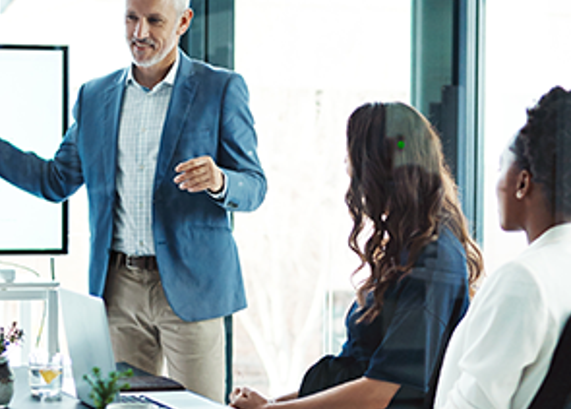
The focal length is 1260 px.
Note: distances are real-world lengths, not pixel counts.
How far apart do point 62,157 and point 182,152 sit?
468mm

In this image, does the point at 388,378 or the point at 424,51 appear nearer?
the point at 388,378

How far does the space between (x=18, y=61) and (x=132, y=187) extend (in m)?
0.68

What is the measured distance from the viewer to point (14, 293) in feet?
13.8

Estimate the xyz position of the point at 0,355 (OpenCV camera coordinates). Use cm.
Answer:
(-59, 31, 256)

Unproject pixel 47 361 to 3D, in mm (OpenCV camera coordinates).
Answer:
(-522, 345, 2735)

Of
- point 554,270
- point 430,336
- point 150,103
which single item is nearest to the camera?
point 554,270

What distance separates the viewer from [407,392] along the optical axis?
9.37ft

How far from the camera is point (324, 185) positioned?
507 cm

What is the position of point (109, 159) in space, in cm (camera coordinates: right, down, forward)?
(-56, -14, 399)

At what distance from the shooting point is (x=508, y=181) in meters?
2.50

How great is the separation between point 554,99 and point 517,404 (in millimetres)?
580

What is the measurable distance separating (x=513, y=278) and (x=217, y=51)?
2.71m

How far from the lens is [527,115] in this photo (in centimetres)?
250

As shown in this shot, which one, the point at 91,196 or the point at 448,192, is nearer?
the point at 448,192

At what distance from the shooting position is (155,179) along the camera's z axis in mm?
3941

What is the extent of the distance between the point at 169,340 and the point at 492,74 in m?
1.86

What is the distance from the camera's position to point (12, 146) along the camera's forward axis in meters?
4.11

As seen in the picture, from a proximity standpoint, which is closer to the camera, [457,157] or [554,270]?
[554,270]

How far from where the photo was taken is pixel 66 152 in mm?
4154

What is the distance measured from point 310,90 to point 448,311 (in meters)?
2.29

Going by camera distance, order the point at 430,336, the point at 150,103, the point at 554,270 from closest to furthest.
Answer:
the point at 554,270 < the point at 430,336 < the point at 150,103

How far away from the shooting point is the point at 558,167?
2.43m
